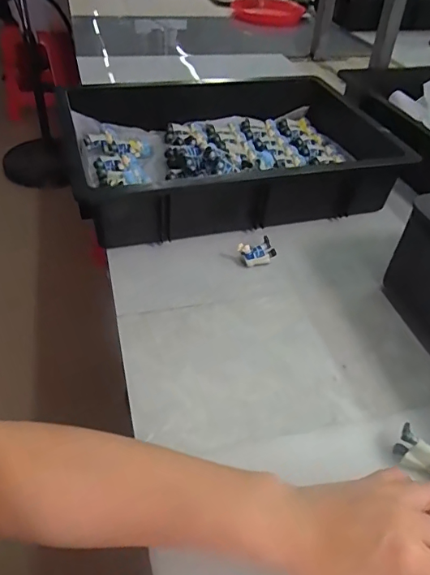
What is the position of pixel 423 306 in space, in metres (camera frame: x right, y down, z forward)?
(0.220, 0.020, 0.489)

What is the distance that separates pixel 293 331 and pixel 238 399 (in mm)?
104

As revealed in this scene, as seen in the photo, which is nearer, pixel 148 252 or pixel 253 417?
pixel 253 417

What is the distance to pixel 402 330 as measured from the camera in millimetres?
513

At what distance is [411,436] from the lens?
0.389 m

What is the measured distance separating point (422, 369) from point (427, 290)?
0.082 meters

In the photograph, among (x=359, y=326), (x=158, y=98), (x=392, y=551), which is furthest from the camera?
(x=158, y=98)

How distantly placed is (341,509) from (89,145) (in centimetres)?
62.2

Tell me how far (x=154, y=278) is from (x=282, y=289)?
15.1 centimetres

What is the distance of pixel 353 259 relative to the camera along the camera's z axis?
61.1 centimetres

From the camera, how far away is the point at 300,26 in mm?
1640

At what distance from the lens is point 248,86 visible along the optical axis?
2.724 feet

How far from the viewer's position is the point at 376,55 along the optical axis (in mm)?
954

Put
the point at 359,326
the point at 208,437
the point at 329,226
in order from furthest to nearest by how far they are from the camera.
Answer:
the point at 329,226, the point at 359,326, the point at 208,437

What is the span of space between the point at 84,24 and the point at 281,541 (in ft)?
6.804

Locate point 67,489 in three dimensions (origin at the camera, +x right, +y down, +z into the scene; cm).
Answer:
(-8.7, 11.9, 27.5)

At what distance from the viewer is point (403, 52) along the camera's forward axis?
4.630ft

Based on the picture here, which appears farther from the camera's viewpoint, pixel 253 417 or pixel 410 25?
pixel 410 25

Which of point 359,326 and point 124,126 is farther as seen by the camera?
point 124,126

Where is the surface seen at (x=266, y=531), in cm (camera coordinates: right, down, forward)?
(3.0, 14.1, 27.1)

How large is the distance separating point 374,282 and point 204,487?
0.379m

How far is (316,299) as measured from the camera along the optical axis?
53.6cm

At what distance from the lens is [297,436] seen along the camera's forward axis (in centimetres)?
40.6
